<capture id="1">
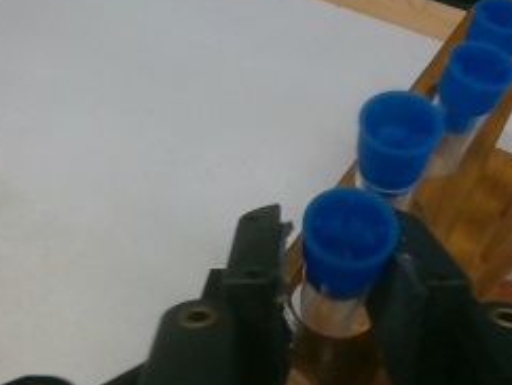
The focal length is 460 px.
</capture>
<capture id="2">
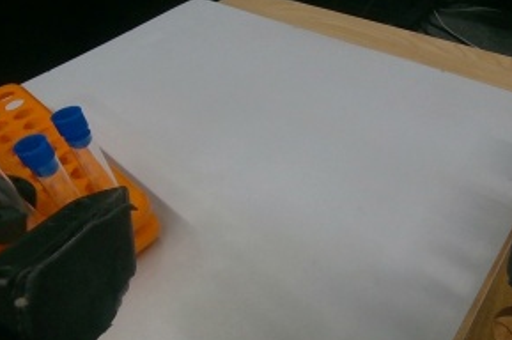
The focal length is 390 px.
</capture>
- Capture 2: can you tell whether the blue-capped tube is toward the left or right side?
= left
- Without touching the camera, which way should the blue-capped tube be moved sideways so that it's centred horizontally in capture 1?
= left
